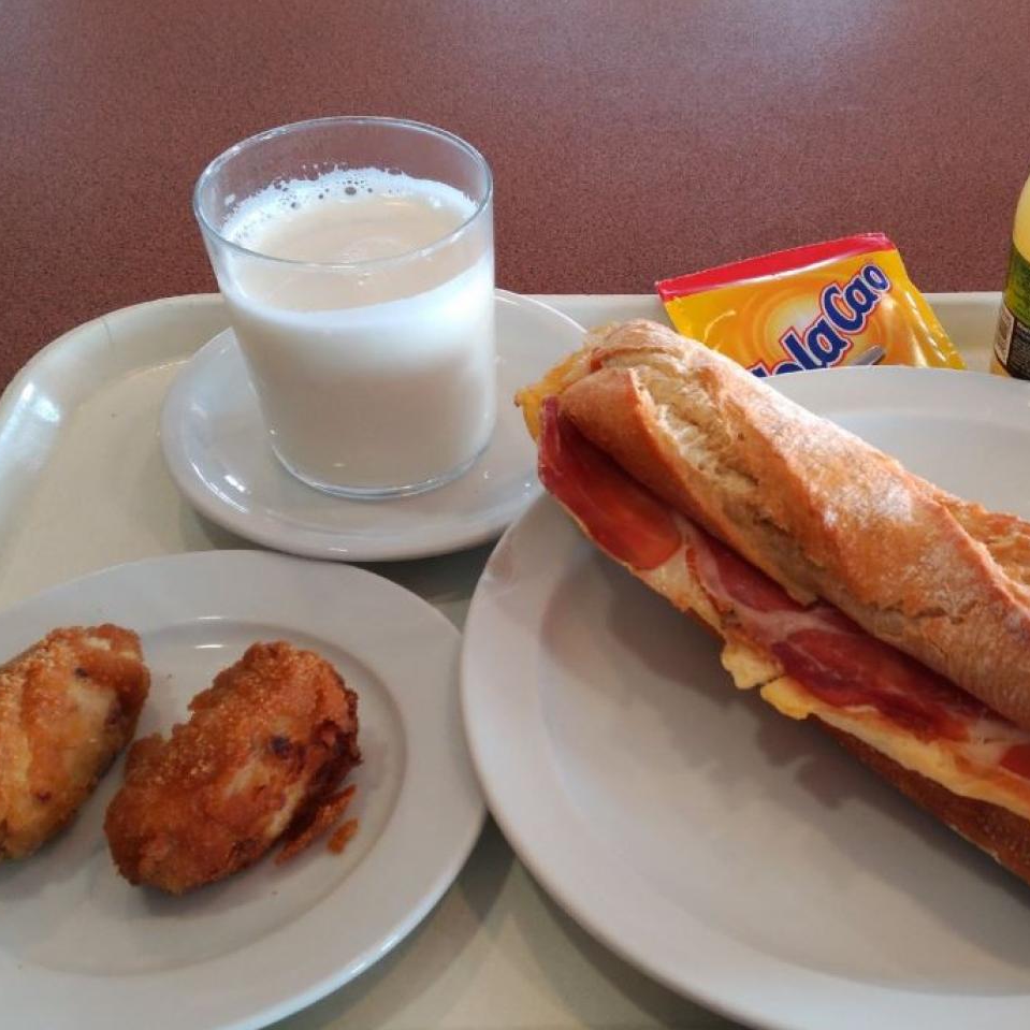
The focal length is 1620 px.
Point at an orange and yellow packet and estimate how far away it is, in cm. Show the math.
Position in the image: (813, 309)
Opposite edges: (658, 298), (938, 320)
Size in the image = √((938 − 658)² + (320 − 298)²) = 281 px
Real size ≈ 9.3 cm
Distance from the camera = focal length × real size ÷ size in the image = 1620 × 9.3 ÷ 281 = 53.6 cm
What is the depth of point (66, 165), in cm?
66.4
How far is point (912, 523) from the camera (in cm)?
38.9
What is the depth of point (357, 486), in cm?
47.1
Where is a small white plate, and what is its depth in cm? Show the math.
Position in the image: (338, 523)
Opposite edges: (173, 476), (528, 439)
Size in the image = √((528 − 173)² + (476 − 439)²) = 357 px
Real size ≈ 10.4 cm
Distance from the camera = focal length × real size ÷ size in the image = 1620 × 10.4 ÷ 357 = 47.2 cm
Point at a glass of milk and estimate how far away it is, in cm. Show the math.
Position in the image: (359, 298)
Opposite edges: (318, 122), (406, 492)
Size in the image = √((406 − 318)² + (492 − 122)²) = 380 px
Real size ≈ 10.7 cm
Distance from the camera = focal length × real size ÷ size in the image = 1620 × 10.7 ÷ 380 = 45.6 cm
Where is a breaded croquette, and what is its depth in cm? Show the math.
Position in the image: (235, 770)
Opposite edges: (122, 873), (341, 679)
Size in the image = √((341 − 122)² + (873 − 679)²) = 293 px
Real size ≈ 6.9 cm
Distance from the camera = focal length × real size ÷ size in the image = 1620 × 6.9 ÷ 293 = 38.2 cm
